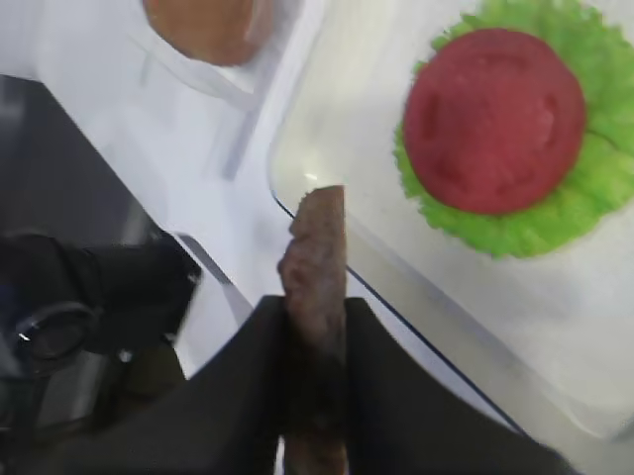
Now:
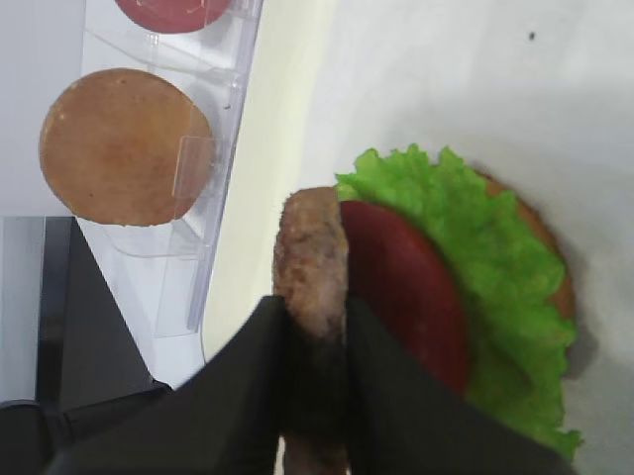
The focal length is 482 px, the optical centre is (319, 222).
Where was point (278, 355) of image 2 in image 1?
on the gripper
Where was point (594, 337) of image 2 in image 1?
out of view
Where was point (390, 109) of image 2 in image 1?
out of view
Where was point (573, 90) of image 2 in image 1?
out of view
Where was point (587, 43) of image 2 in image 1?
out of view
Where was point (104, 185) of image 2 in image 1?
[193, 15]
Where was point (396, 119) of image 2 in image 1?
out of view
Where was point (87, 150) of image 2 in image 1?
out of view
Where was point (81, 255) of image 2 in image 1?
[47, 122]
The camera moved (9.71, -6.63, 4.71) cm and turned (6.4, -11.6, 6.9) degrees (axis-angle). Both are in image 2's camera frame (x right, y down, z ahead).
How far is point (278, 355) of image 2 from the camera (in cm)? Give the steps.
Same point in image 1: it moves with the camera, so can't triangulate
Estimated depth ≈ 10.1 cm
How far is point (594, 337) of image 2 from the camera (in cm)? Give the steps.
Same point in image 1: out of view, so can't triangulate
Estimated depth ≈ 13.2 cm
